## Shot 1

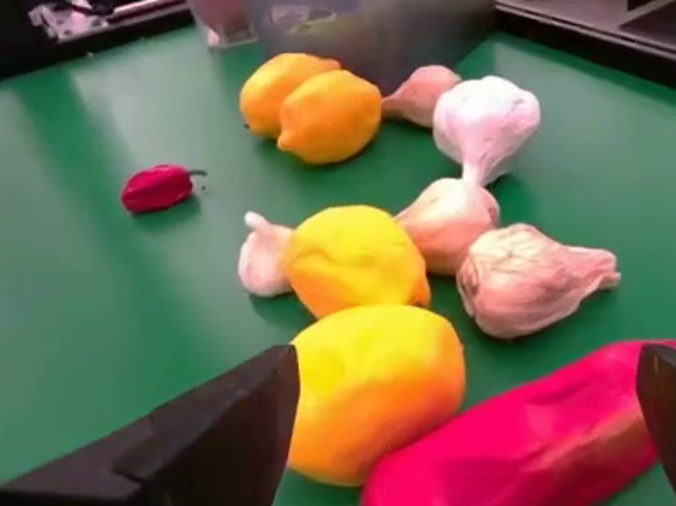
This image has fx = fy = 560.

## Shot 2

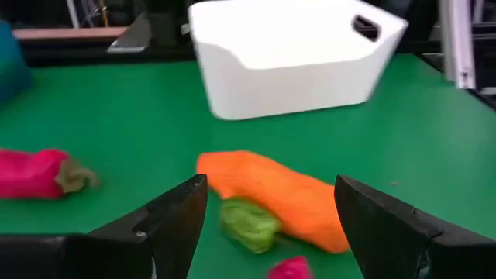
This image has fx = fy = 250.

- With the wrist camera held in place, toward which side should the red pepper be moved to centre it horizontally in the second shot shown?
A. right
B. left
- A
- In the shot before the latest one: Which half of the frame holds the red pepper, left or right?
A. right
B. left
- B
